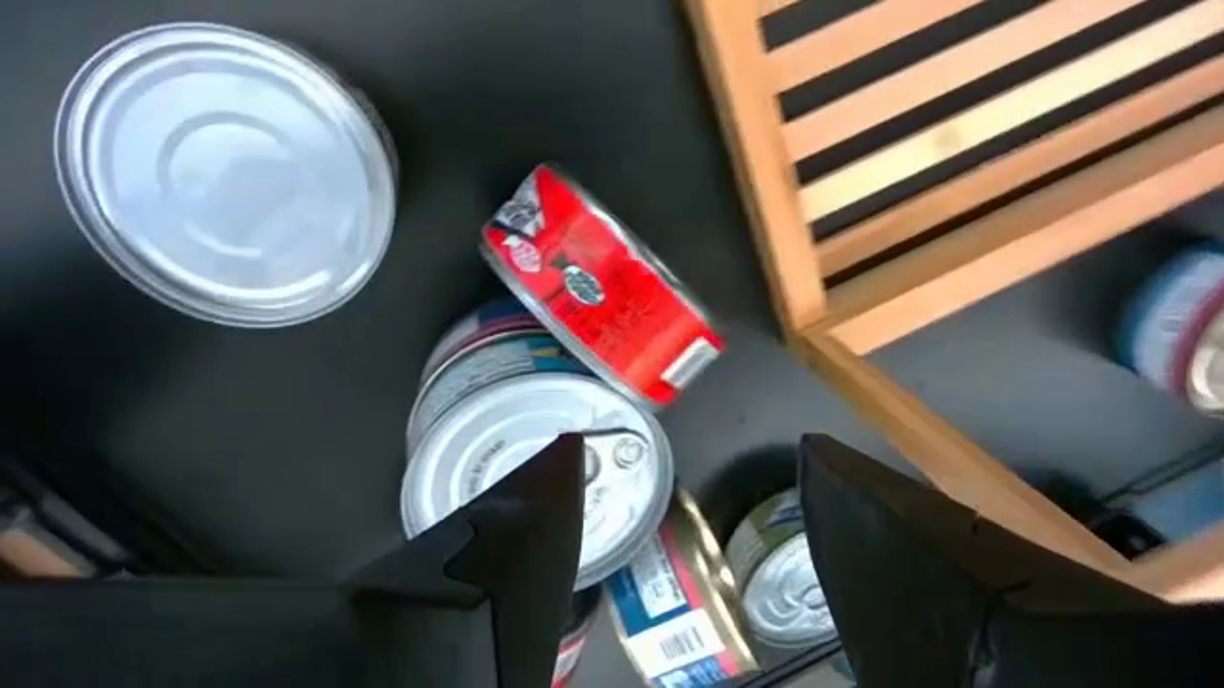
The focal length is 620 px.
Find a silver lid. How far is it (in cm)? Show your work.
Position in the image: (226, 155)
Edge pixels: (160, 300), (288, 45)
Size in the image = sqrt((288 - 160)^2 + (300 - 45)^2) = 285 px
Real size: about 8.4 cm
Depth = focal length * real size / size in the image = 620 * 8.4 / 285 = 18.3 cm
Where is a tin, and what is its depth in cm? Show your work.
Position in the image: (576, 266)
Edge pixels: (509, 200), (691, 382)
Size in the image = sqrt((691 - 509)^2 + (382 - 200)^2) = 257 px
Real size: about 7.4 cm
Depth = focal length * real size / size in the image = 620 * 7.4 / 257 = 17.9 cm
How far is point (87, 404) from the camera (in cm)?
23.0
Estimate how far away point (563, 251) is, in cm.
16.5
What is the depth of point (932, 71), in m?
0.242
